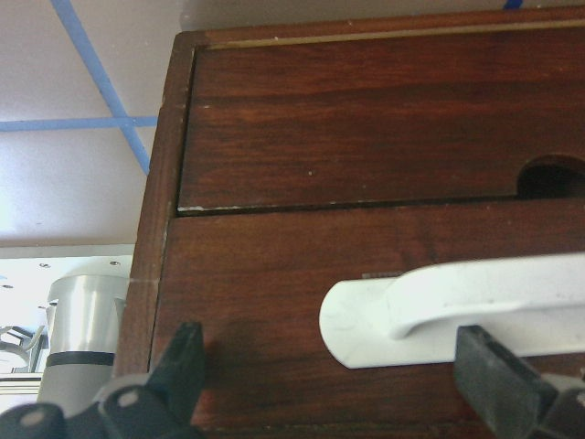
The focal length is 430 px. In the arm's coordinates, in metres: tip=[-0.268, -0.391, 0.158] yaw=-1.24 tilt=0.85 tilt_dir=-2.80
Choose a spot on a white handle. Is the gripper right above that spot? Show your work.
White handle: pixel (439, 306)
Spot straight below the gripper: (317, 34)
Offset right in the image ≈ 0.031 m
Offset up in the image ≈ 0.032 m, after correcting for the viewing angle (in raw pixels, the point is below the landing spot)
Image right, in the arm's axes = (cos(yaw), sin(yaw)) = (cos(-1.24), sin(-1.24)) = (0.325, -0.946)
Image up, in the arm's axes = (-sin(yaw), cos(yaw)) = (0.946, 0.325)
Move = offset right · image right + offset up · image up = 0.031 · (0.325, -0.946) + 0.032 · (0.946, 0.325) = (0.040, -0.019) m
Goal = tip + move = (-0.268, -0.391) + (0.040, -0.019) = (-0.228, -0.410) m
Distance to move = √(0.040² + (-0.019)²) = 0.044 m
Lined up (within 0.02 m)? 0.044 ≥ 0.02, so no
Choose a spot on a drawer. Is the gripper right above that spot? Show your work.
Drawer: pixel (256, 302)
Spot straight below the gripper: (317, 34)
Offset right in the image ≈ -0.027 m
Offset up in the image ≈ 0.007 m, after correcting for the viewing angle (in raw pixels, the point is below the landing spot)
Image right, in the arm's axes = (cos(yaw), sin(yaw)) = (cos(-1.24), sin(-1.24)) = (0.325, -0.946)
Image up, in the arm's axes = (-sin(yaw), cos(yaw)) = (0.946, 0.325)
Move = offset right · image right + offset up · image up = -0.027 · (0.325, -0.946) + 0.007 · (0.946, 0.325) = (-0.002, 0.028) m
Goal = tip + move = (-0.268, -0.391) + (-0.002, 0.028) = (-0.270, -0.363) m
Distance to move = √((-0.002)² + 0.028²) = 0.028 m
Lined up (within 0.02 m)? 0.028 ≥ 0.02, so no
